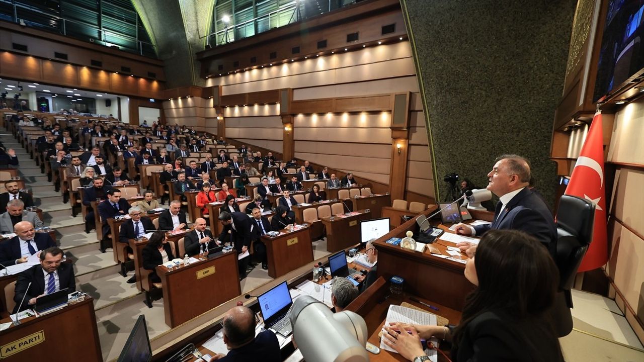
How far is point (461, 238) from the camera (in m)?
2.420
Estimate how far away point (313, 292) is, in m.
2.793
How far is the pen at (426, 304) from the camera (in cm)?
171.8
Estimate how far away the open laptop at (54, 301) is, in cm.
253.5
